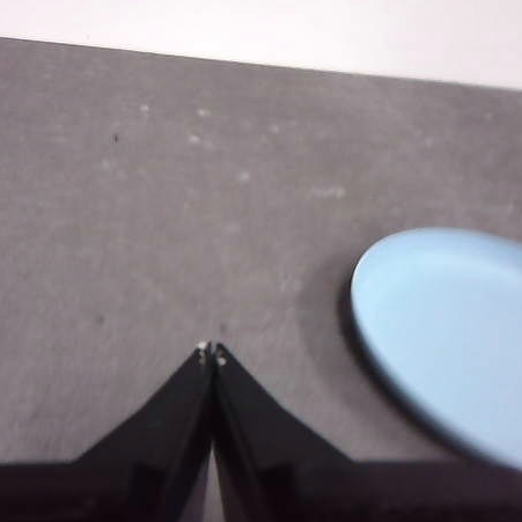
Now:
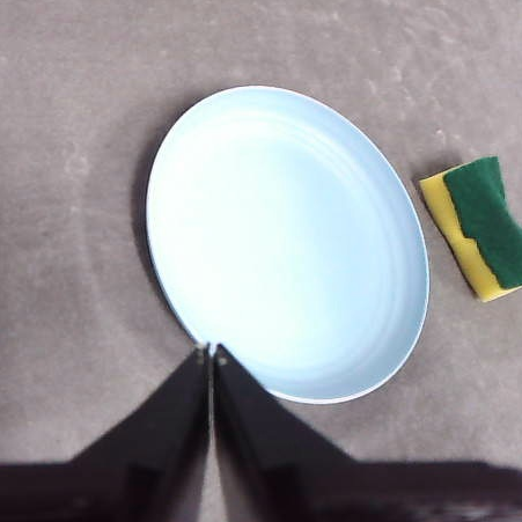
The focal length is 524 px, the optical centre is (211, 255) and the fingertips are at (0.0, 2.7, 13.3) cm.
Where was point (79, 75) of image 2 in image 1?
[290, 237]
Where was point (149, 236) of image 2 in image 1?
[361, 328]
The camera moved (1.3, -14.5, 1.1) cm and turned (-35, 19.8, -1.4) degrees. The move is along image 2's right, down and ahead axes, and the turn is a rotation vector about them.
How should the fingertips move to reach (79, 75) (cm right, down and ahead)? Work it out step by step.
Same point in image 1: (290, 237)
Lens distortion: small
With the camera's turn undone = (290, 237) rotated by (35, -19.8, 1.4) degrees = (102, -145)
Shift in y = -145 - 75 = -220 px
Pixels from centre = -145 - 255 = -400 px
Depth = (focal length · move down - pixels from centre · move ahead) / shift = (524 · (-14.5) - (-400) · 1.1) / (-220) = (-7598 - (-440)) / (-220) = -7158 / (-220) = 32.5 cm
Right of the camera = (x - centre x) · depth / focal length = (79 - 211) · 32.5 / 524 = -8.2 cm
Down from the camera = (y - centre y) · depth / focal length = (75 - 255) · 32.5 / 524 = -11.2 cm
From the fingertips = (right, down, depth) - fingertips = (-8.2, -11.2, 32.5) - (0.0, 2.7, 13.3) = (-8.2, -13.9, 19.2) cm
Would the fingertips close on that exact spot? no
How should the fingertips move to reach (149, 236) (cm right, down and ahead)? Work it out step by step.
Same point in image 1: (361, 328)
Lens distortion: small
With the camera's turn undone = (361, 328) rotated by (35, -19.8, 1.4) degrees = (178, -11)
Shift in y = -11 - 236 = -247 px
Pixels from centre = -11 - 255 = -266 px
Depth = (focal length · move down - pixels from centre · move ahead) / shift = (524 · (-14.5) - (-266) · 1.1) / (-247) = (-7598 - (-292.6)) / (-247) = -7305.4 / (-247) = 29.6 cm
Right of the camera = (x - centre x) · depth / focal length = (149 - 211) · 29.6 / 524 = -3.5 cm
Down from the camera = (y - centre y) · depth / focal length = (236 - 255) · 29.6 / 524 = -1.1 cm
From the fingertips = (right, down, depth) - fingertips = (-3.5, -1.1, 29.6) - (0.0, 2.7, 13.3) = (-3.5, -3.8, 16.3) cm
Would the fingertips close on that exact spot? no
